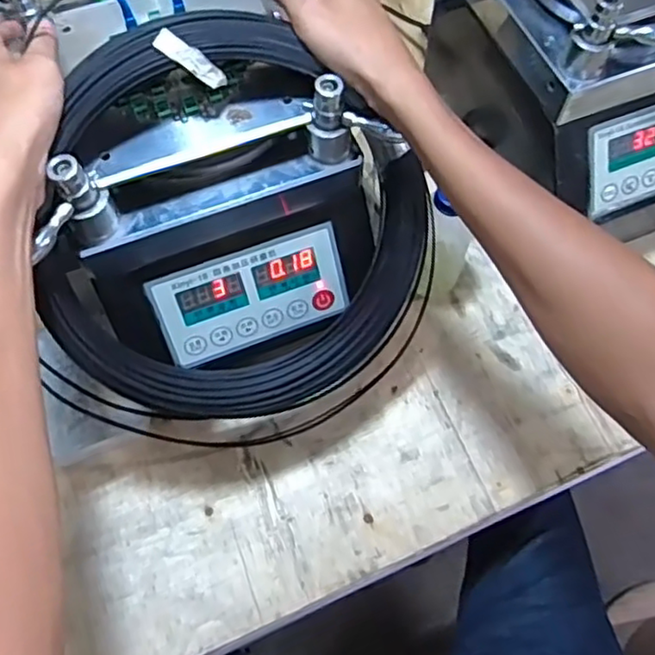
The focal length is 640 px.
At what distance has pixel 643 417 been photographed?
0.353m

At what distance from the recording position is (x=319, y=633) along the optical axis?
1.206m

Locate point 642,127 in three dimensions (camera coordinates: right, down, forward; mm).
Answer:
(280, -177, 554)

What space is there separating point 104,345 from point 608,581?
1.054 meters

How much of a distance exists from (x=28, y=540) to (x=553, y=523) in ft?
1.907

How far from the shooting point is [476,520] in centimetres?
60.0

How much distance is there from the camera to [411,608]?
1254 mm

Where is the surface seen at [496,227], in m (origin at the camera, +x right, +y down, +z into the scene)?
(0.101, -0.060, 0.378)

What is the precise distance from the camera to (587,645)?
2.037 feet

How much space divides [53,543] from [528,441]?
1.454 feet

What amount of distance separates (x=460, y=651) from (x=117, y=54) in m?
0.621

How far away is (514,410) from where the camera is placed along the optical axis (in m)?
0.636

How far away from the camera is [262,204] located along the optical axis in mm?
554

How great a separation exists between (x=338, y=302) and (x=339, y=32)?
0.224 meters

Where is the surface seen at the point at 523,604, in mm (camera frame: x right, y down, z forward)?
(191, 267, 657)

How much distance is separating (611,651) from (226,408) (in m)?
0.432

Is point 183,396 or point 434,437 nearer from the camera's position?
point 183,396

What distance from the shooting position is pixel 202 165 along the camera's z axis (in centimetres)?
46.8

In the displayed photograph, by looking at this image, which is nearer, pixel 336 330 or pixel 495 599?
pixel 336 330

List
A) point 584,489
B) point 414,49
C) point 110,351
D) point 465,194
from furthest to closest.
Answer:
point 584,489 → point 414,49 → point 110,351 → point 465,194

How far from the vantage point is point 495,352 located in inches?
26.02

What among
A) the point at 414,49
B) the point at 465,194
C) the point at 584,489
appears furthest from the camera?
the point at 584,489
